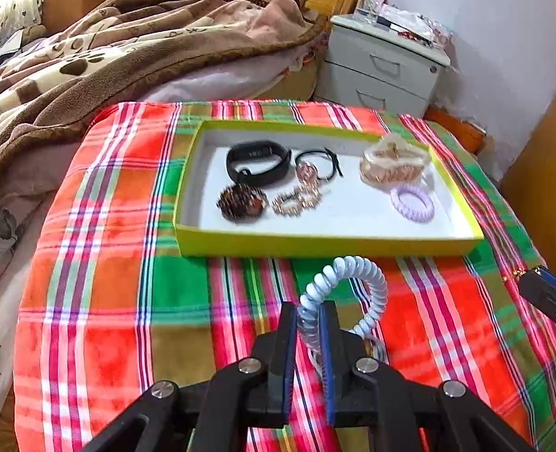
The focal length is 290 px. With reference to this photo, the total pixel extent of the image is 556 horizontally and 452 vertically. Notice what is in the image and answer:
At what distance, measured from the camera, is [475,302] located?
215mm

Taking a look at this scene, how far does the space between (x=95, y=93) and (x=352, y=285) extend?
1.605 ft

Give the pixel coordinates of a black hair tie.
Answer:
(320, 161)

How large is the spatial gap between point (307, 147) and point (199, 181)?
12.7 centimetres

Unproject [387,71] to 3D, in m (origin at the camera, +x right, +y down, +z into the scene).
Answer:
(0.337, -0.501, 0.771)

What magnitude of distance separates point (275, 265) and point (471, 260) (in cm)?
20.5

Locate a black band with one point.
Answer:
(258, 161)

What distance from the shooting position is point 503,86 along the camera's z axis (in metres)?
0.890

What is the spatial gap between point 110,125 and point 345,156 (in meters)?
0.303

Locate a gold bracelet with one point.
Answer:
(296,201)

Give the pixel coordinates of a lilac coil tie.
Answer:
[411,203]

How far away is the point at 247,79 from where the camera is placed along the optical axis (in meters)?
0.579

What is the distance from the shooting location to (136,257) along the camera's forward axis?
0.205m

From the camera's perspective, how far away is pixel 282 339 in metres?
0.089

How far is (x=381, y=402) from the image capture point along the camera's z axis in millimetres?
56

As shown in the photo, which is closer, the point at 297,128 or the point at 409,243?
the point at 409,243

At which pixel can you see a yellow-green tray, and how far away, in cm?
(320, 244), 20.9 cm

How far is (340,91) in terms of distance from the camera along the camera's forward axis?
887mm

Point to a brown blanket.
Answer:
(79, 71)

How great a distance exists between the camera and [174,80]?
0.460m

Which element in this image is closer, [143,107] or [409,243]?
[409,243]

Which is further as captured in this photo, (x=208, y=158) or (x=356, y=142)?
(x=356, y=142)

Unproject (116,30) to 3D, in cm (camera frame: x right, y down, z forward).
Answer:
(-56.6, -65.9, 67.8)
